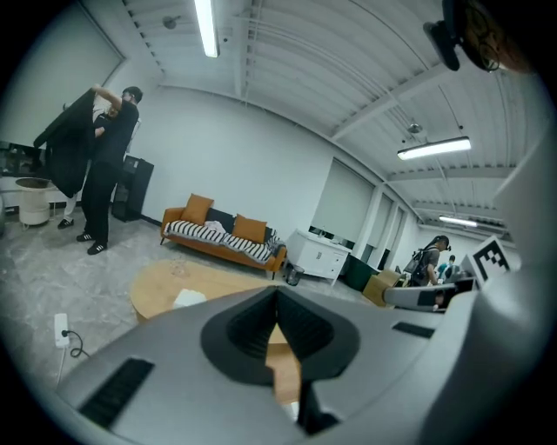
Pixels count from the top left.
deeper of the white cabinet at (318, 255) and the orange sofa at (221, 236) ... the white cabinet
the point at (168, 143) z-depth ... 1.73 m
the point at (307, 190) depth estimate ... 2.42 m
measured depth of the point at (265, 272) ... 2.01 m
shallower of the point at (383, 150) and the point at (177, 211) ... the point at (177, 211)
the point at (205, 234) z-depth ... 1.58 m
